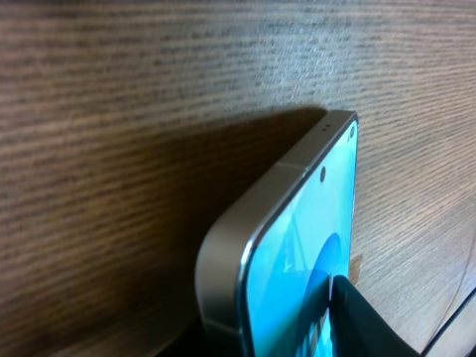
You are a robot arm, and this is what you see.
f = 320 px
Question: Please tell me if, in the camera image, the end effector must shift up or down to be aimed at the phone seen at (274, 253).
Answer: up

